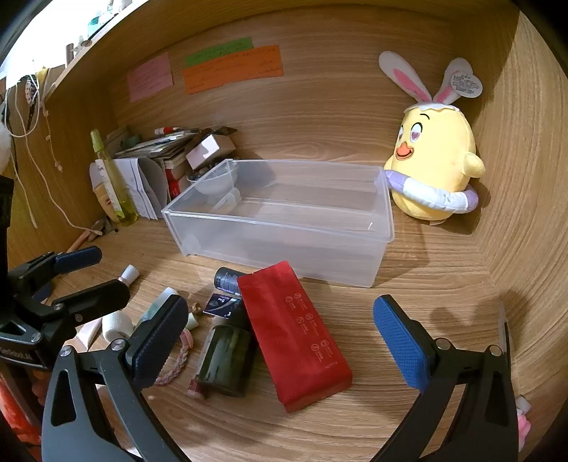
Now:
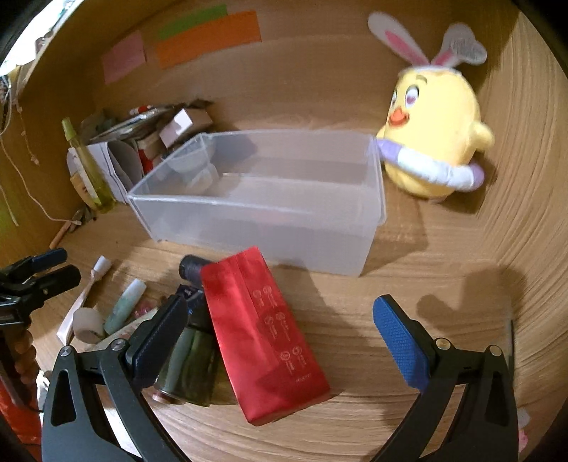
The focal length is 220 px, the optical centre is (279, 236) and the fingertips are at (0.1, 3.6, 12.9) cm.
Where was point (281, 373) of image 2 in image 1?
[312, 362]
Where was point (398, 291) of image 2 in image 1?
[403, 299]
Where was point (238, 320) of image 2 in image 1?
[273, 320]
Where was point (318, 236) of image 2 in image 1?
[335, 254]
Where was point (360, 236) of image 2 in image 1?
[371, 255]
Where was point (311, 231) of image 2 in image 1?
[329, 249]
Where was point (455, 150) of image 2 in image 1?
[452, 179]
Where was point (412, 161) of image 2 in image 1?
[415, 189]
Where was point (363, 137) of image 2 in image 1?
[373, 169]
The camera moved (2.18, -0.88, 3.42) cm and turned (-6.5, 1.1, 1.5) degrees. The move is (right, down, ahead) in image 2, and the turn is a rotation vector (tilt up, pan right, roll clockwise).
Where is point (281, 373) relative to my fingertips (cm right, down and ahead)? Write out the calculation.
Same point in image 1: (312, 362)
Lens distortion: large, but it has little effect on this depth
Without the rotation = (312, 362) rotated by (6.5, -1.1, -1.5) degrees = (309, 330)
Shift in y = 330 - 373 = -43 px
Pixels from centre = 330 - 236 = 94 px
Depth = (focal length * move down - pixels from centre * move ahead) / shift = (220 * (-0.88) - 94 * 3.42) / (-43) = (-193.6 - 321.48) / (-43) = -515.08 / (-43) = 12.0 cm
Right of the camera ~ 0.1 cm
Down from the camera ~ 8.6 cm
From the fingertips = (right, down, depth) - fingertips = (0.1, 8.6, 12.0) - (0.1, 3.6, 12.9) = (0.0, 5.0, -0.9) cm
Between the fingers? no
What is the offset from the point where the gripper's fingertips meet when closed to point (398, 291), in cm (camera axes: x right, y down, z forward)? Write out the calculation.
Same point in image 1: (403, 299)
Lens distortion: too large to triangulate
Depth ~ 17.0 cm
Right of the camera ~ 10.5 cm
Down from the camera ~ 4.8 cm
From the fingertips = (right, down, depth) - fingertips = (10.5, 4.8, 17.0) - (0.1, 3.6, 12.9) = (10.4, 1.2, 4.1) cm
Between the fingers? no
